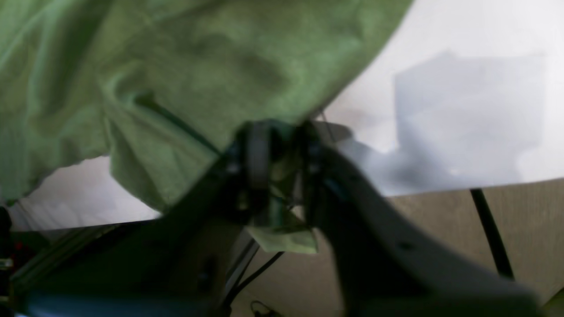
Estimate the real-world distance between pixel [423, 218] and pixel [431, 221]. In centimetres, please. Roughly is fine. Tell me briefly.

The distance is about 3 cm.

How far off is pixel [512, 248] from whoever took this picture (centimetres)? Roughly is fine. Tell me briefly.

80 cm.

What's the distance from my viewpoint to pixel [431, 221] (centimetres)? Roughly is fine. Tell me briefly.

About 87 cm.

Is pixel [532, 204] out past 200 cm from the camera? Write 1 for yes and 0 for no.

0

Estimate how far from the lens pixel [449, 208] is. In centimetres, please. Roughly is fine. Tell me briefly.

The depth is 82 cm.

